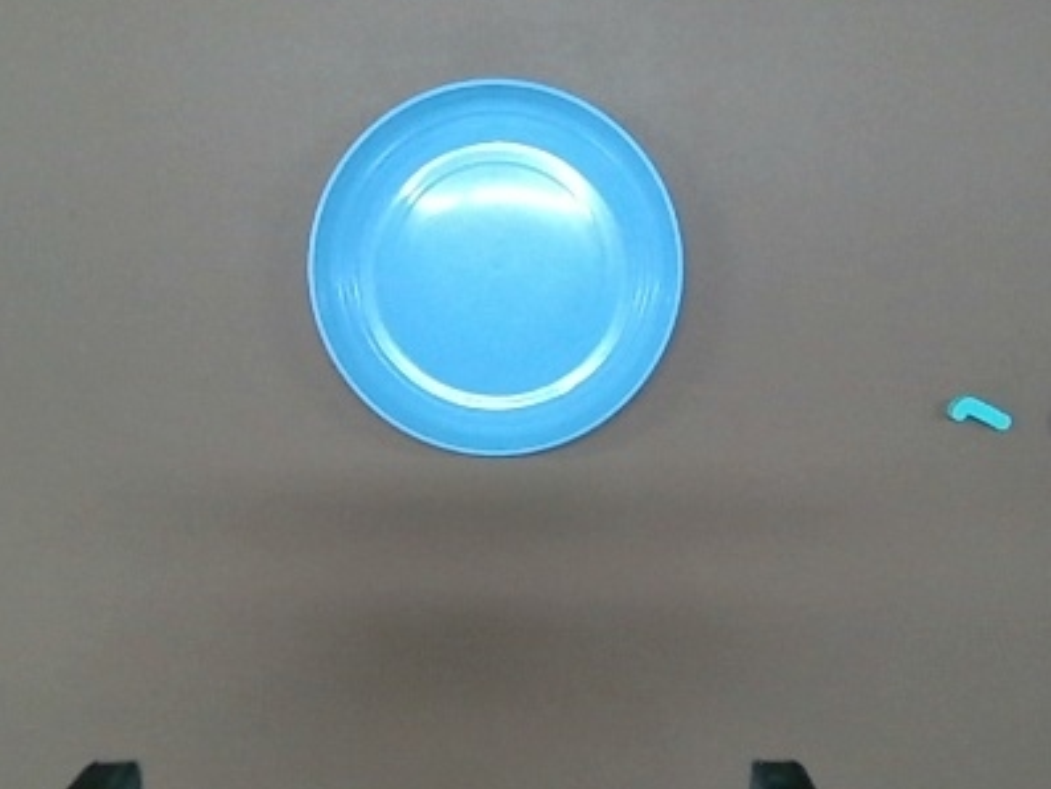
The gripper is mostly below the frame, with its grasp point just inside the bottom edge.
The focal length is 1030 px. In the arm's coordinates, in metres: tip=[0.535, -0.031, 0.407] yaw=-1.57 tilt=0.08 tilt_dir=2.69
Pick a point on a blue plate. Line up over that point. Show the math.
Blue plate: at (499, 266)
Spot straight below the gripper: (520, 392)
Offset right in the image: about -0.010 m
Offset up in the image: about 0.069 m
Image right, in the arm's axes = (cos(yaw), sin(yaw)) = (cos(-1.57), sin(-1.57)) = (0.001, -1.000)
Image up, in the arm's axes = (-sin(yaw), cos(yaw)) = (1.000, 0.001)
Move = offset right * image right + offset up * image up = -0.010 * (0.001, -1.000) + 0.069 * (1.000, 0.001) = (0.069, 0.010) m
New position = tip + move = (0.535, -0.031) + (0.069, 0.010) = (0.604, -0.021) m
Length of the move = sqrt(0.069^2 + 0.010^2) = 0.070 m
Lined up before the move (within 0.02 m)? 0.070 >= 0.02, so no
